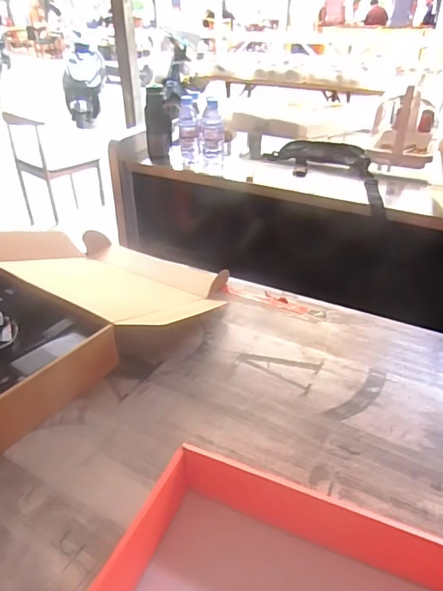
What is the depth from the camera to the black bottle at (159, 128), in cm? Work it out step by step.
Edge pixels: (155, 85), (160, 161)
Actual size across the line of sight ≈ 24.6 cm
Apparent size = √((160 - 155)² + (161 - 85)²) = 76 px
Focal length ≈ 470 px
Distance from the camera = focal length · actual size / apparent size = 470 · 24.6 / 76 = 152.1 cm
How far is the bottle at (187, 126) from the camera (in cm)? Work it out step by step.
Edge pixels: (187, 94), (188, 167)
Actual size across the line of sight ≈ 21.8 cm
Apparent size = √((188 - 187)² + (167 - 94)²) = 73 px
Distance from the camera = focal length · actual size / apparent size = 470 · 21.8 / 73 = 140.4 cm
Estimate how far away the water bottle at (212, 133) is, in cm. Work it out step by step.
Edge pixels: (212, 98), (212, 168)
Actual size across the line of sight ≈ 21.2 cm
Apparent size = 168 - 98 = 70 px
Distance from the camera = focal length · actual size / apparent size = 470 · 21.2 / 70 = 142.3 cm
